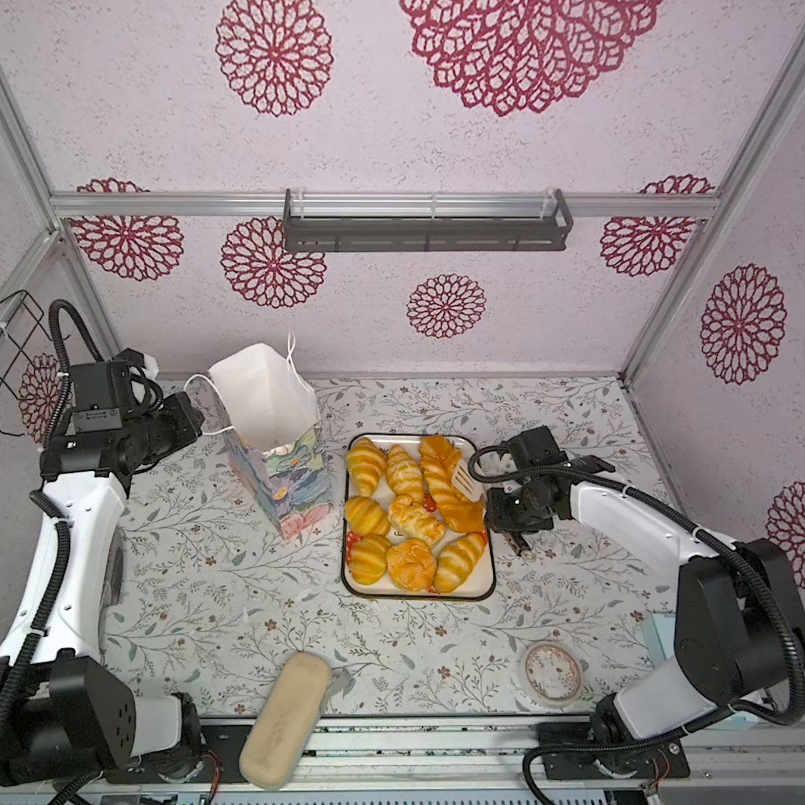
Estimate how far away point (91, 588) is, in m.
0.469
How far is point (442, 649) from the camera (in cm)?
85.5
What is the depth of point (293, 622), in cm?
88.2
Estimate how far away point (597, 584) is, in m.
0.927
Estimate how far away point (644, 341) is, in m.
1.195
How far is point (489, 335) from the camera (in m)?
1.215
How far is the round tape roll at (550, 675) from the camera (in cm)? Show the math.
Edge pixels: (519, 675), (582, 675)
Physical size ≈ 10.1 cm
Apparent size = 582 - 519 = 63 px
Focal length ≈ 530 px
Distance = focal length · physical size / apparent size = 530 · 10.1 / 63 = 85.0 cm
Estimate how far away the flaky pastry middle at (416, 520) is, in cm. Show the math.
Edge pixels: (395, 502), (437, 539)
Physical size ≈ 9.8 cm
Apparent size = √((437 - 395)² + (539 - 502)²) = 56 px
Distance = focal length · physical size / apparent size = 530 · 9.8 / 56 = 92.8 cm
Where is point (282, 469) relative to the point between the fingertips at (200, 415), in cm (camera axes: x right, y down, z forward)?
12.0, 8.2, 1.5
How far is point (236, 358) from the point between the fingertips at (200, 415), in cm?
14.8
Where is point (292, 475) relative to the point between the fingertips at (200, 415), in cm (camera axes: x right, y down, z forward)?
13.1, 9.5, 5.3
